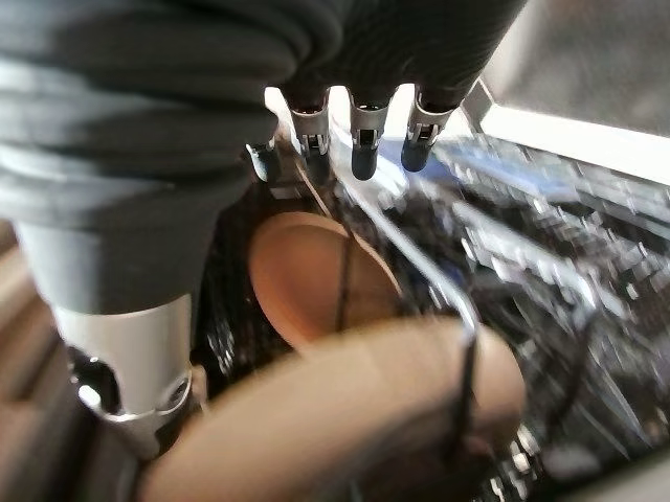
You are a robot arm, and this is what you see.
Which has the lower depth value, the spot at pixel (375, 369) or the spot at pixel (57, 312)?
the spot at pixel (57, 312)

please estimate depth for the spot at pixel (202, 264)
7.6 cm

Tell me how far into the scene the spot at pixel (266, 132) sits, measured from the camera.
6.5 cm

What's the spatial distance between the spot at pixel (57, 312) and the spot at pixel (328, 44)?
7.6 cm

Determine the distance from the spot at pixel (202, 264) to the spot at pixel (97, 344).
2.8 cm

